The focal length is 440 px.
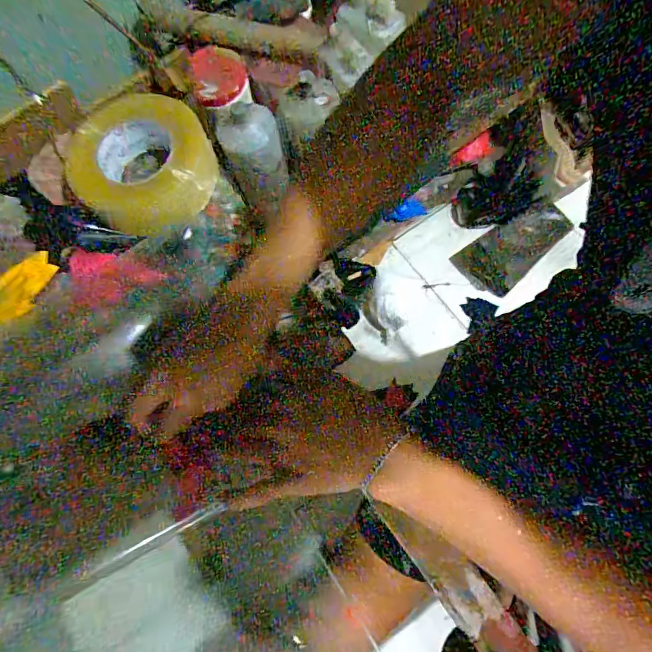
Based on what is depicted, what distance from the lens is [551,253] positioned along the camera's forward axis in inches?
41.03

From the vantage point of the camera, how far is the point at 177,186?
0.455 m

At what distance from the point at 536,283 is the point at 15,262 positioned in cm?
102.9

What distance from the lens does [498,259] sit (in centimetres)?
107.8

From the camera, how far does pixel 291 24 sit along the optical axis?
2.268 ft

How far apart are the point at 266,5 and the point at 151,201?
47.7cm

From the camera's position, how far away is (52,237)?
0.459 metres

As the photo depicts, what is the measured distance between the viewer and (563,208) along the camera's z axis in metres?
1.005

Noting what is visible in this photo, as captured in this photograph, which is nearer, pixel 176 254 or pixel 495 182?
pixel 176 254

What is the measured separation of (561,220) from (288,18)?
0.726m

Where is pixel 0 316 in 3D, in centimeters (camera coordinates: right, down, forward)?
(-32.2, -0.9, 43.2)

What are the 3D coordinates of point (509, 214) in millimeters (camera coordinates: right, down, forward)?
(434, -263, 1033)

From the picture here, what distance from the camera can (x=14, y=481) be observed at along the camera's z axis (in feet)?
1.278

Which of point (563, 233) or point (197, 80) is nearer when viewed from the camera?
point (197, 80)

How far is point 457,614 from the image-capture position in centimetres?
35.2

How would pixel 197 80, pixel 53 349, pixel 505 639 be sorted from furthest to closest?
pixel 197 80 → pixel 53 349 → pixel 505 639

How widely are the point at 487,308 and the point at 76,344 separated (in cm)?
92.0

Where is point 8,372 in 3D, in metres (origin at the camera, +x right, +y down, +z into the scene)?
(-0.300, 0.044, 0.413)

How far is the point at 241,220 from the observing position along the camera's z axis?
46.4cm

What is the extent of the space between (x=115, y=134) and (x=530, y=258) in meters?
0.934

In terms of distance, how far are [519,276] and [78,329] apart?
0.970 metres

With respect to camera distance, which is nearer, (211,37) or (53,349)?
(53,349)

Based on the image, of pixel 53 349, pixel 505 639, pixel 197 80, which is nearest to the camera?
pixel 505 639
